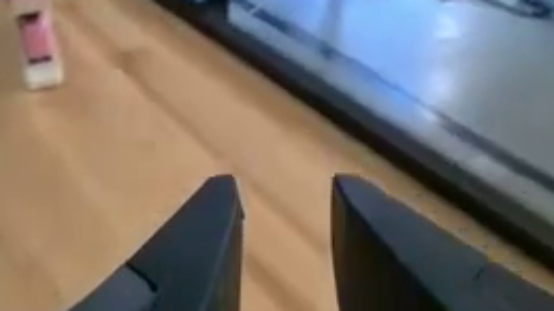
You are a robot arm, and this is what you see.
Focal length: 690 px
Query: i need the depth for the spot at (173, 69)
Result: Maybe 0.57 m.
Query: i need the depth for the spot at (495, 101)
Result: Maybe 2.43 m.
Query: i need the depth for the spot at (459, 124)
Result: Maybe 2.28 m.
